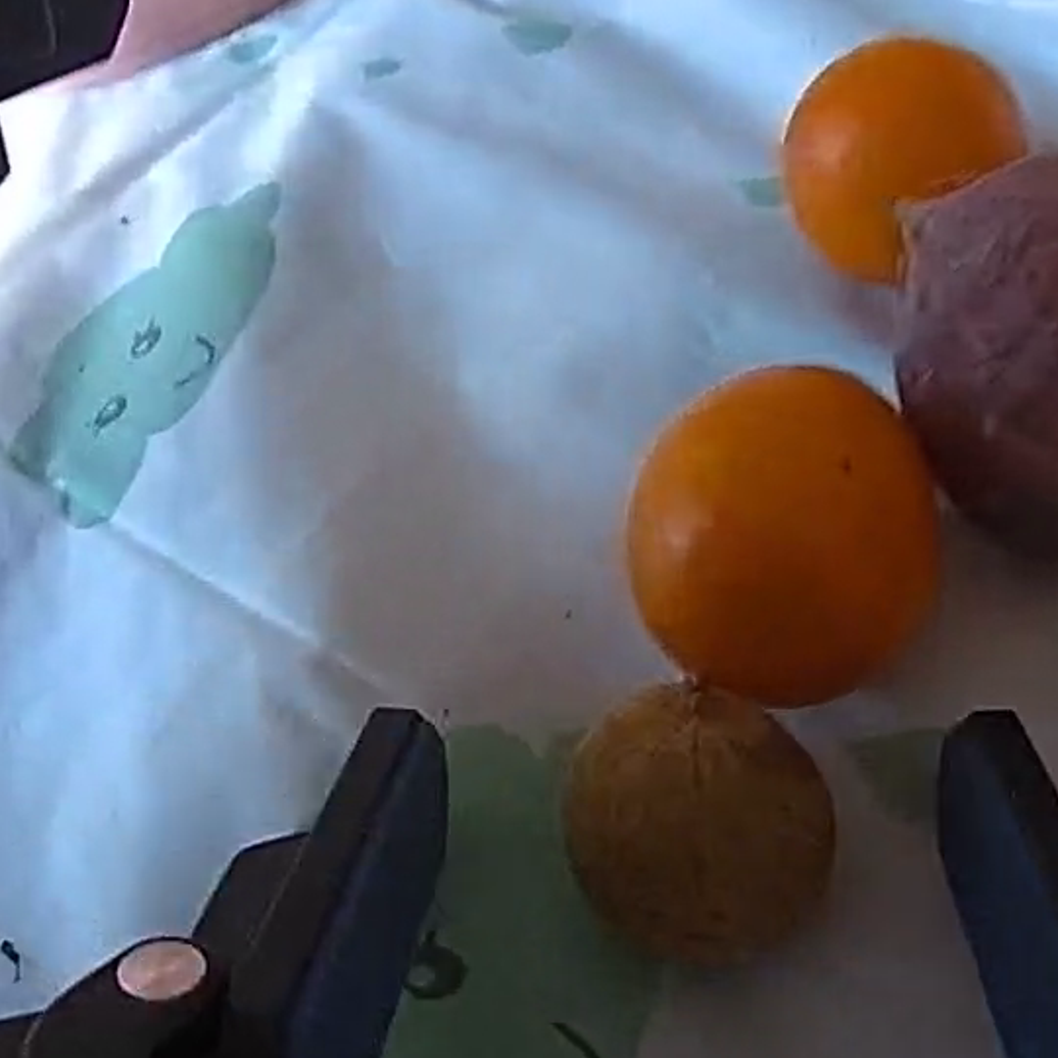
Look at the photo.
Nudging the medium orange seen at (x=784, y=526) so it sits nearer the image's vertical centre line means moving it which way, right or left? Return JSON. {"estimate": "left"}
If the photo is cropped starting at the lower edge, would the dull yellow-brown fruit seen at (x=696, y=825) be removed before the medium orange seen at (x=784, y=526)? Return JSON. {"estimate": "yes"}
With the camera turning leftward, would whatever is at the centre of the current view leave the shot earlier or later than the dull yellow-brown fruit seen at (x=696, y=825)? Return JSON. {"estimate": "later"}
